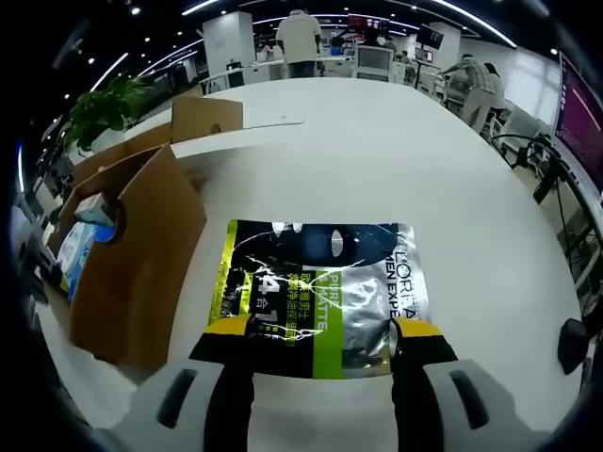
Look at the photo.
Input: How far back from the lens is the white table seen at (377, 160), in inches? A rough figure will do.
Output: 9 inches
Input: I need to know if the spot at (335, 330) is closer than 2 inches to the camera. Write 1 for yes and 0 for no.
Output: 0
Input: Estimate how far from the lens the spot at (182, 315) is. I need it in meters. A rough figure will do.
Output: 0.12 meters
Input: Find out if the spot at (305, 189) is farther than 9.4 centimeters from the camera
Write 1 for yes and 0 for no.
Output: 1
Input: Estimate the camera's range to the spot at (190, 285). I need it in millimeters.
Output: 136 millimeters
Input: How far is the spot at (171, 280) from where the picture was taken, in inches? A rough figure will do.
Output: 5 inches
